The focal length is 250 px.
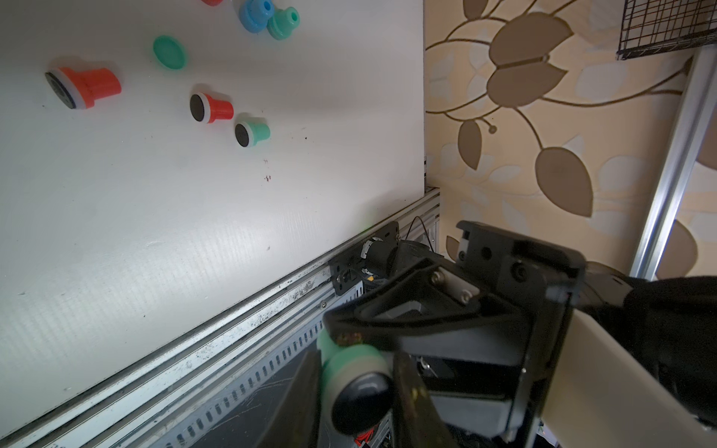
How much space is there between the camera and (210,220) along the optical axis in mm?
281

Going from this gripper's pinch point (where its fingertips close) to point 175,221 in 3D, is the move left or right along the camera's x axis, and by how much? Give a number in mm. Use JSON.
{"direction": "left", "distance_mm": 187}

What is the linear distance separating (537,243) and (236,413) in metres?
0.408

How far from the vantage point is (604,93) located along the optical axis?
0.428 meters

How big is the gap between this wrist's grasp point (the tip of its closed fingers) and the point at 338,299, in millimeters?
372

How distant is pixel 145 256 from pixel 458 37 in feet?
2.199

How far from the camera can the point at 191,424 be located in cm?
30.0

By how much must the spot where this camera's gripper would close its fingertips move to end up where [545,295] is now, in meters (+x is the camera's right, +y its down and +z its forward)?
(0.087, -0.019, 0.021)

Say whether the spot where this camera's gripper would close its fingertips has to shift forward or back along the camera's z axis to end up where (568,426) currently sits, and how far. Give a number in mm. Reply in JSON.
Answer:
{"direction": "forward", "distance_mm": 18}

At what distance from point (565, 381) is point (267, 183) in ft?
1.049

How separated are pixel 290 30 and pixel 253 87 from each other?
2.92 inches

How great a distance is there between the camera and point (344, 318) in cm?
10.9

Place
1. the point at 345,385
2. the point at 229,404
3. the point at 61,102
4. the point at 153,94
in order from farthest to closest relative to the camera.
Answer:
the point at 229,404 → the point at 153,94 → the point at 61,102 → the point at 345,385

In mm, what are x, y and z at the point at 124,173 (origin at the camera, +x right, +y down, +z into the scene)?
(-208, -42, 223)

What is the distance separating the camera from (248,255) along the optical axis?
0.320 metres

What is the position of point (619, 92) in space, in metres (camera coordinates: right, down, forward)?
(0.437, -0.205, 0.417)

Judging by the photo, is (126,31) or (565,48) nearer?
(126,31)

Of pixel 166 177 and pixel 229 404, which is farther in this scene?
pixel 229 404

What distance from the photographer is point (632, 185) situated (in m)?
0.439

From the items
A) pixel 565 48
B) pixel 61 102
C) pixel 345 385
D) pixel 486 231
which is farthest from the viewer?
pixel 565 48

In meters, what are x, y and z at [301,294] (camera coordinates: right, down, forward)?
(-0.088, 0.105, 0.394)

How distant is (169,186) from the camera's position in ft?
0.812

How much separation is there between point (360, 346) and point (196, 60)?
295 mm

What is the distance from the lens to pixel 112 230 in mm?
223

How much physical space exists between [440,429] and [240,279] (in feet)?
1.011

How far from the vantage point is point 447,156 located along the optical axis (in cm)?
64.9
